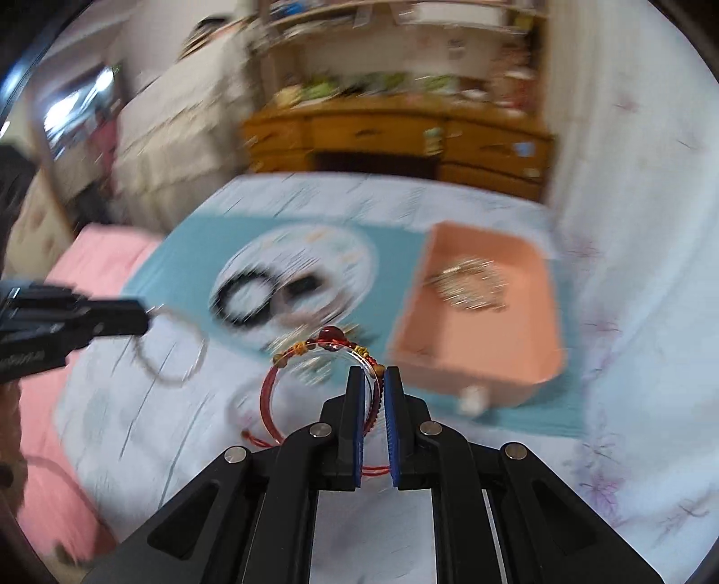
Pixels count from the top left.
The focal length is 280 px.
If you measured straight from the pink tray seen at (535,360) to the spot at (328,219) with a ruler, what would you get in millimeters? Return JSON. Answer: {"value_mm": 322}
distance from camera to the spot at (517,191) in millimeters? Return JSON. Answer: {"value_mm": 753}
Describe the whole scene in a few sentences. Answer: A black gripper holds a red beaded bracelet together with a clear ring above a surface covered in white and teal patterned fabric. Other bracelets lie on the fabric, and a pinkish-orange tray with a pale, shiny bracelet in it sits to the right. In the background there is a wooden desk with drawers and cluttered shelves, and a pale curtain hangs on the right.
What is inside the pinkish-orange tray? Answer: A pale, shiny bracelet is in the tray.
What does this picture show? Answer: It shows a black gripper with a red beaded bracelet at its tips, over a patterned fabric surface with more bracelets and a pinkish-orange tray.
Which of the spot at (190,144) and the spot at (357,269) is at the greater distance from the camera? Return JSON. Answer: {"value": "spot at (190,144)"}
Find which of the pink tray seen at (535,360) and the spot at (480,173) lies farther from the camera. Return JSON. Answer: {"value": "spot at (480,173)"}
